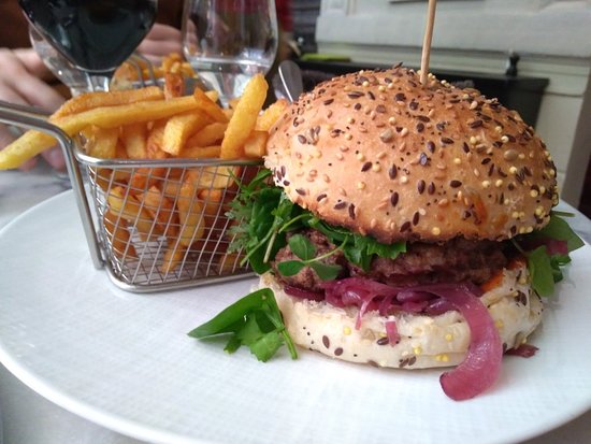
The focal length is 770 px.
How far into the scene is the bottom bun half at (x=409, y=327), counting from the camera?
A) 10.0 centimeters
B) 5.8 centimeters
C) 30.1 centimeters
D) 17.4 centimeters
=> C
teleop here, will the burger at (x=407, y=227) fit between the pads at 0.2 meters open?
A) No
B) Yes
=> B
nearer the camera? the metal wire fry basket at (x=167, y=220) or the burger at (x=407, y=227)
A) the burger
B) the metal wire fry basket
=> A
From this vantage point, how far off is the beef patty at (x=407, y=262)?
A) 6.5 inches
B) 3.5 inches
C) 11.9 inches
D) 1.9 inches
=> C
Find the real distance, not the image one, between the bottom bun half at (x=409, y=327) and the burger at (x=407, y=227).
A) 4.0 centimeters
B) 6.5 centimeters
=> A
